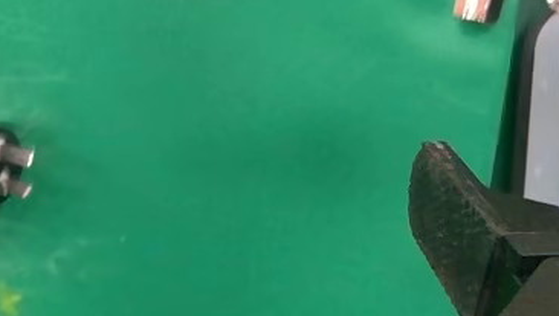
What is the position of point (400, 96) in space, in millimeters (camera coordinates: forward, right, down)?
(321, 54, -29)

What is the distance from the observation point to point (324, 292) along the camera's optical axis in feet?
1.01

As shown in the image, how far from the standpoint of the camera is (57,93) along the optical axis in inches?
11.82

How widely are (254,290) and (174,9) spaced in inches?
5.34

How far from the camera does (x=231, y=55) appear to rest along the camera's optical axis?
1.024 feet

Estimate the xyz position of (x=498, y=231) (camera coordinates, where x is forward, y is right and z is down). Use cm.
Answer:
(12.7, 3.8, 1.3)

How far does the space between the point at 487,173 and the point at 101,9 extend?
0.636 feet

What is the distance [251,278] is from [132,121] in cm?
9.0

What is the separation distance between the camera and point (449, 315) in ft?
1.04

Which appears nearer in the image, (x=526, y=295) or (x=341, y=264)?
(x=526, y=295)

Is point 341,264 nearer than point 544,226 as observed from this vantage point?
No

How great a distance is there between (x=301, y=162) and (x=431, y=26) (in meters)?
0.09

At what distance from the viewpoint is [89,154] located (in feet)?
0.98

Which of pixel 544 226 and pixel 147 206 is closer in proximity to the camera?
pixel 544 226

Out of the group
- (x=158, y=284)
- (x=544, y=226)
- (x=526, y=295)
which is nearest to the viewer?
(x=526, y=295)

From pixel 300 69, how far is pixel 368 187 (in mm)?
62

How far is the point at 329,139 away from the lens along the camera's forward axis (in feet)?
1.03

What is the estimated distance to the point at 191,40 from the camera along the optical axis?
1.018 ft

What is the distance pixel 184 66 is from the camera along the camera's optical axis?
0.31 m

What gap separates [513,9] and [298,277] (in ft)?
0.53

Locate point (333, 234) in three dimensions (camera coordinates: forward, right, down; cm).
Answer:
(31.1, 2.3, 3.4)

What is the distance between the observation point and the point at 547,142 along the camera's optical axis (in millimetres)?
323

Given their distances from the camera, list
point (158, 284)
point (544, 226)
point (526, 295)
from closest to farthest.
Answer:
1. point (526, 295)
2. point (544, 226)
3. point (158, 284)
